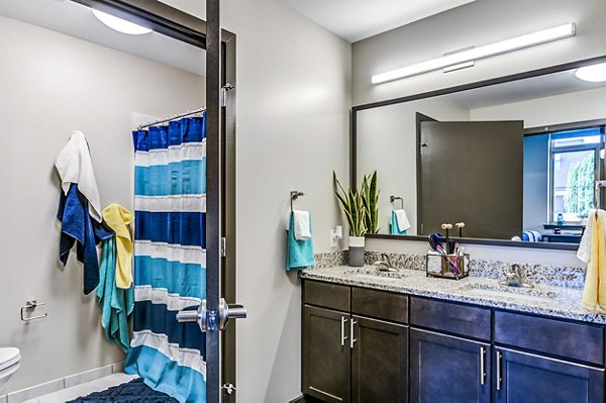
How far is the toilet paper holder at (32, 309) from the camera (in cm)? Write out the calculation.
Endpoints: (19, 313), (48, 314)
Real size ≈ 18.3 cm
Size in pixels = sqrt((48 - 19)^2 + (314 - 313)^2) = 29 px
Focal length ≈ 380 px
Distance from the camera = focal length * real size / size in pixels = 380 * 18.3 / 29 = 239.8 cm
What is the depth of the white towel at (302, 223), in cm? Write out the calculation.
Endpoints: (301, 210), (303, 240)
Real size ≈ 18.5 cm
Size in pixels = sqrt((303 - 301)^2 + (240 - 210)^2) = 30 px
Distance from the camera = focal length * real size / size in pixels = 380 * 18.5 / 30 = 234.3 cm
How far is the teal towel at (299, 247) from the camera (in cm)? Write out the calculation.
Endpoints: (293, 211), (293, 270)
Real size ≈ 36.2 cm
Size in pixels = 270 - 211 = 59 px
Distance from the camera = focal length * real size / size in pixels = 380 * 36.2 / 59 = 233.2 cm
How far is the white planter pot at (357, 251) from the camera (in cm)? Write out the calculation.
Endpoints: (356, 236), (355, 266)
Real size ≈ 21.7 cm
Size in pixels = sqrt((356 - 355)^2 + (266 - 236)^2) = 30 px
Distance from the camera = focal length * real size / size in pixels = 380 * 21.7 / 30 = 274.9 cm
